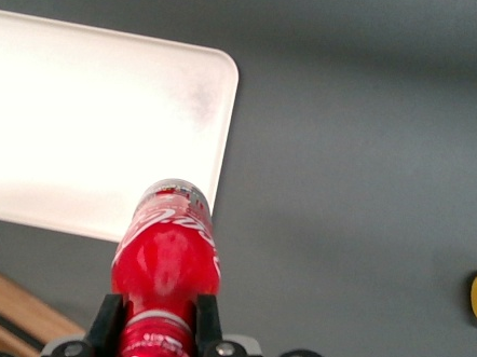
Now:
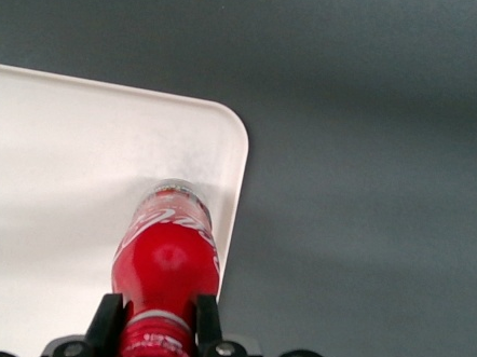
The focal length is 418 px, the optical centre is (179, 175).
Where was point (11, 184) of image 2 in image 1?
[90, 102]
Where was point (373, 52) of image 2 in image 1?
[319, 20]
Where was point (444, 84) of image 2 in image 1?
[365, 41]
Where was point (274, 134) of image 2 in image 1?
[255, 72]
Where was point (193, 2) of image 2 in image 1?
out of view
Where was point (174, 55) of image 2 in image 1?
[193, 22]
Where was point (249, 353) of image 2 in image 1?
on the gripper
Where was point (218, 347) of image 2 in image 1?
on the gripper
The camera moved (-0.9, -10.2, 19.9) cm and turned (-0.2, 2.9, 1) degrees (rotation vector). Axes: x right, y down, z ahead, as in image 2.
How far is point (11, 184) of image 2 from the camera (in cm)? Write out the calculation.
Same point in image 1: (90, 102)
Lens distortion: small
With the camera's turn undone = (90, 102) rotated by (0.2, -2.9, -1) degrees = (66, 101)
Parallax in y = 101 - 184 = -83 px
Pixels from centre = 101 - 175 = -74 px
Depth = (focal length * move down - pixels from centre * move ahead) / parallax = (418 * (-10.2) - (-74) * 19.9) / (-83) = (-4263.6 - (-1472.6)) / (-83) = -2791 / (-83) = 33.6 cm
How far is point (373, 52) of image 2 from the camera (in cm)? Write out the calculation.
Same point in image 1: (319, 20)
Lens distortion: small
With the camera's turn undone = (319, 20) rotated by (0.2, -2.9, -1) degrees = (293, 19)
Parallax in x = 293 - 373 = -80 px
Pixels from centre = 293 - 179 = 114 px
Depth = (focal length * move right - pixels from centre * move ahead) / parallax = (418 * (-0.9) - 114 * 19.9) / (-80) = (-376.2 - 2268.6) / (-80) = -2644.8 / (-80) = 33.1 cm
